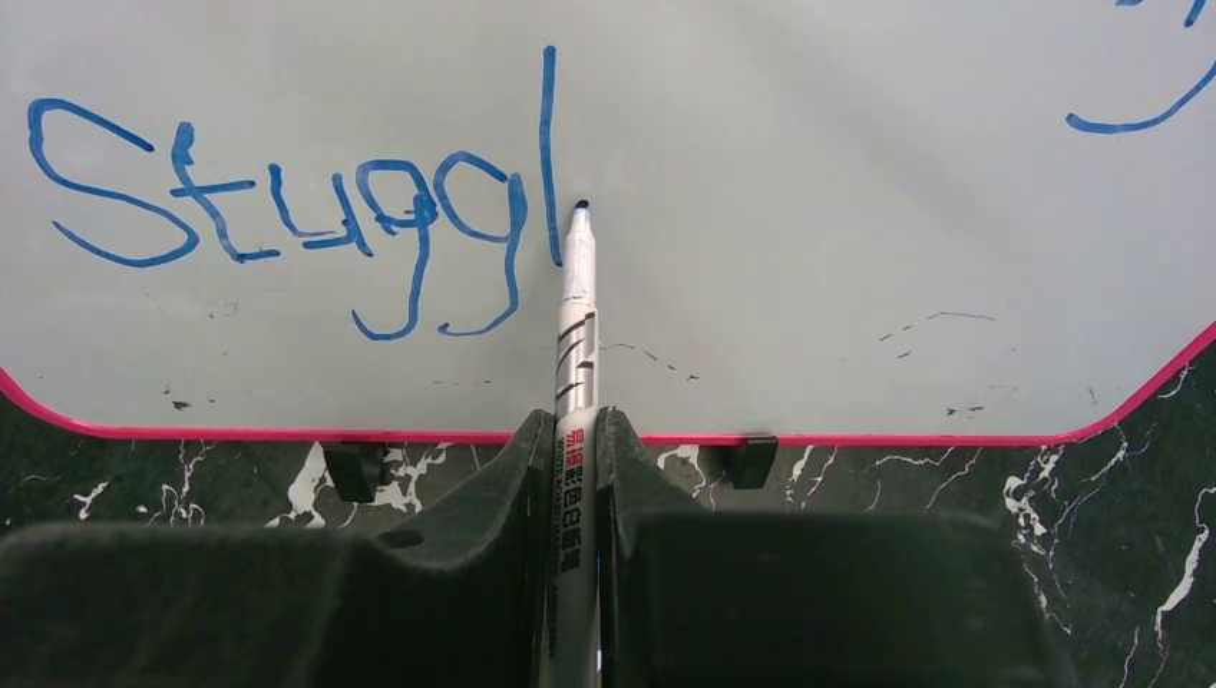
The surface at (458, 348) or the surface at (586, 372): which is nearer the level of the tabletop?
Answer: The surface at (458, 348)
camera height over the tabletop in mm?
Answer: 273 millimeters
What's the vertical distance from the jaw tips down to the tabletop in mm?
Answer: 123 millimeters
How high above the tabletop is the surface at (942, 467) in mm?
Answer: 0 millimeters
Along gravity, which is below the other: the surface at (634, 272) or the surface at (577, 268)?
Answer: The surface at (634, 272)
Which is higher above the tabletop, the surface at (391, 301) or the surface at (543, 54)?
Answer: The surface at (543, 54)
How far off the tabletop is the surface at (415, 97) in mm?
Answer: 130 millimeters
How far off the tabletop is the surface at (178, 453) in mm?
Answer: 0 millimeters
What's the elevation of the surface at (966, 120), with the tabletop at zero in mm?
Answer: 138 millimeters
